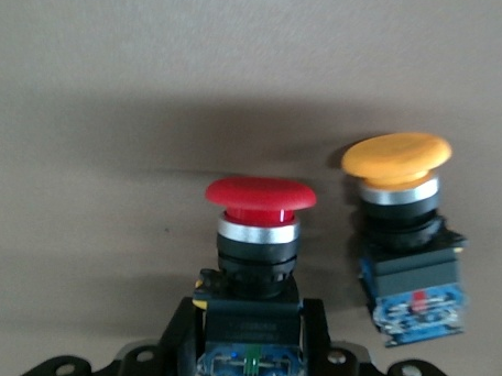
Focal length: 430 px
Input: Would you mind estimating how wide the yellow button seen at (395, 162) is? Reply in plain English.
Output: Roughly 3.6 centimetres.
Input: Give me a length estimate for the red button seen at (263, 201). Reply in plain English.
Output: I make the red button seen at (263, 201) about 3.6 centimetres.
